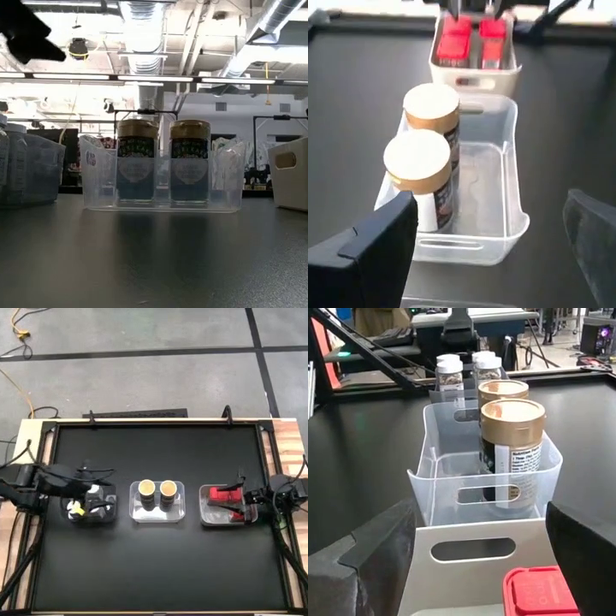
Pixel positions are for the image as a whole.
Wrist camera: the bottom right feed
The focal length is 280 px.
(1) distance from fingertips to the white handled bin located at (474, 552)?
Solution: ~16.5cm
